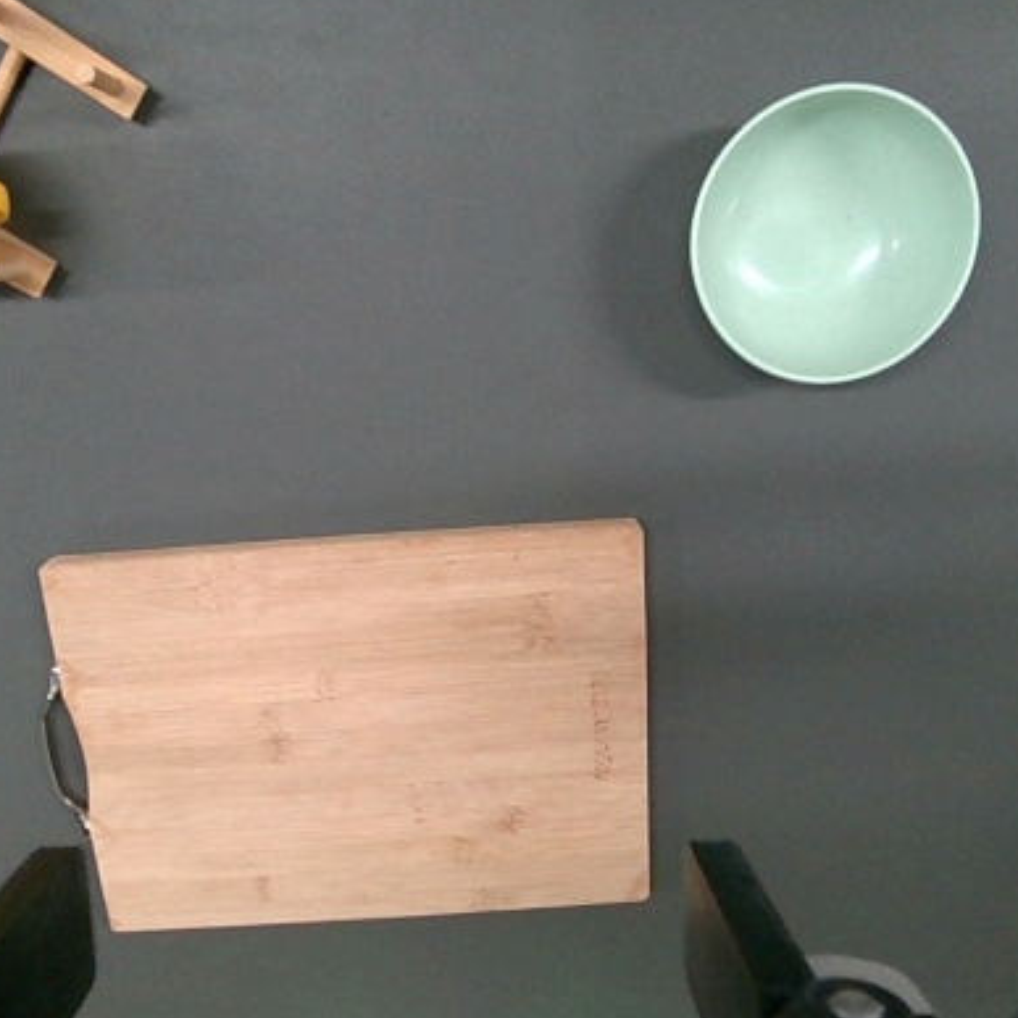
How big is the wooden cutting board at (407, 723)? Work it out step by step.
Real size ≈ 32.3 cm
Edges: (82, 744), (644, 709)
Apparent size = √((644 - 82)² + (744 - 709)²) = 563 px
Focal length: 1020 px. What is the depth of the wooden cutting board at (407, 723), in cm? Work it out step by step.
Depth = focal length · real size / apparent size = 1020 · 32.3 / 563 = 58.5 cm
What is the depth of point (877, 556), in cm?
56.8
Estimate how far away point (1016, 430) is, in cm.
54.9
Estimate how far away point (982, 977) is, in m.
0.644
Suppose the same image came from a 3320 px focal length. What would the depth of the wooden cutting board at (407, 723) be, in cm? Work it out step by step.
Depth = focal length · real size / apparent size = 3320 · 32.3 / 563 = 190.5 cm
